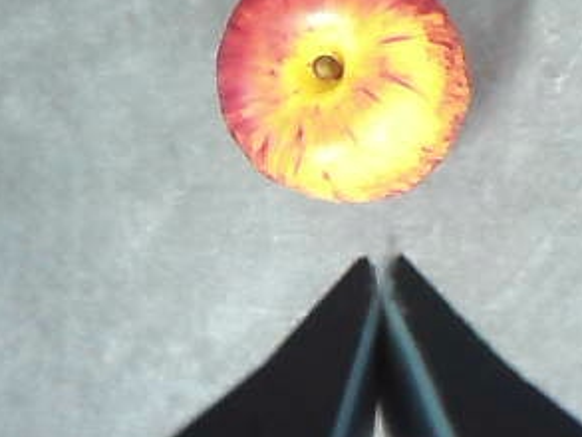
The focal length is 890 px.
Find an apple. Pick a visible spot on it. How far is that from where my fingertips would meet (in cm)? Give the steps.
Where the fingertips would meet: pixel (384, 279), depth: about 13.4 cm
Apple: pixel (344, 84), depth: about 25.0 cm
Forward = object depth - fingertip depth = 25.0 - 13.4 = 11.6 cm
Right of the fingertips: about -1.1 cm
Down from the fingertips: about -3.2 cm
Total distance = sqrt(forward^2 + right^2 + down^2) = sqrt(11.6^2 + (-1.1)^2 + (-3.2)^2) = 12.1 cm
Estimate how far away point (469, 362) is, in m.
0.097
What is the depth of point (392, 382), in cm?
11.1
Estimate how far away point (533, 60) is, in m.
0.293
